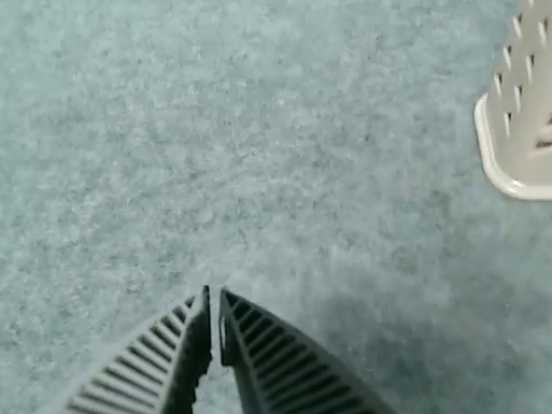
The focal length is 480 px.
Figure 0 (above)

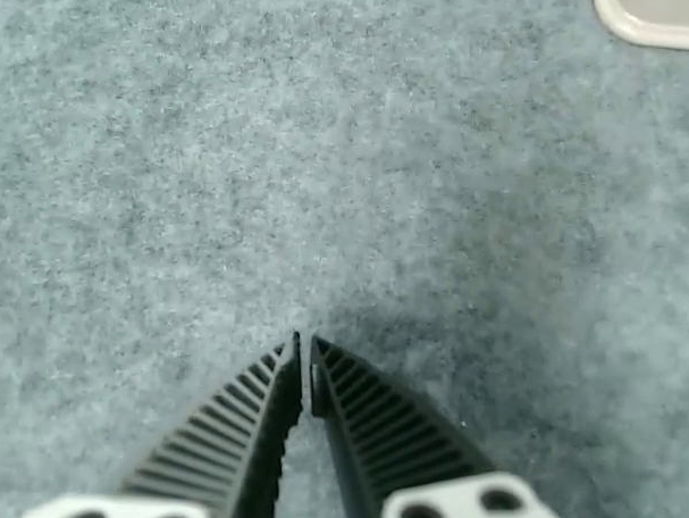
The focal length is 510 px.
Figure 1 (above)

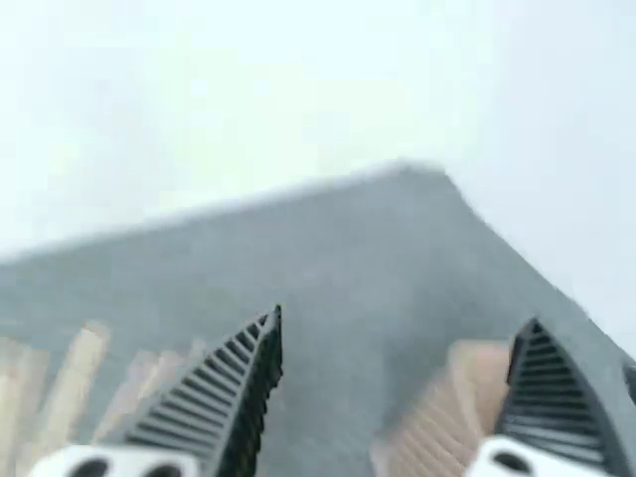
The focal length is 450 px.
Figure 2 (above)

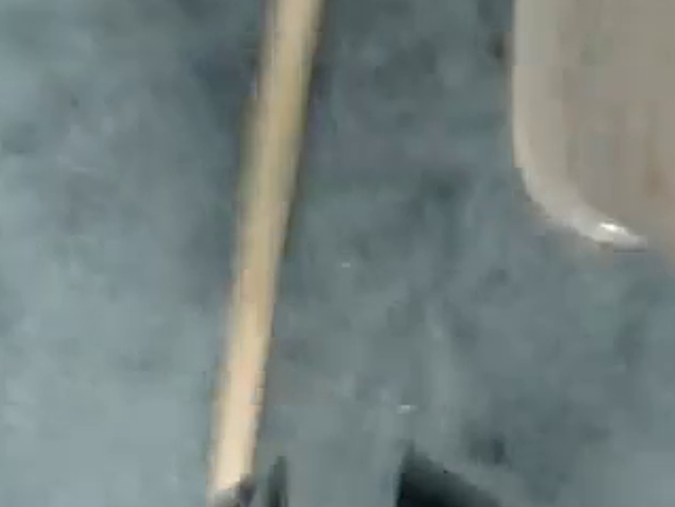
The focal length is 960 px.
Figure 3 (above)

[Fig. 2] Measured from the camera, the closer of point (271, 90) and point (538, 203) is point (271, 90).
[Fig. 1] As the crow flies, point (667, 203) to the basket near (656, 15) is 7.2 centimeters.
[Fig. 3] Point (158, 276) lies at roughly 16.0 centimeters from the camera.
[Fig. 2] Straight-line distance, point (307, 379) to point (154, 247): 20.9 centimeters.
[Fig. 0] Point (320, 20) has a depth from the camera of 32.9 centimeters.
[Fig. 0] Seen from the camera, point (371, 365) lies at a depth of 19.4 centimeters.
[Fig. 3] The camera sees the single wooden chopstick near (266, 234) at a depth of 15.8 centimeters.
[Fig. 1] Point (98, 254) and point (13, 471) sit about 6.8 centimeters from each other.
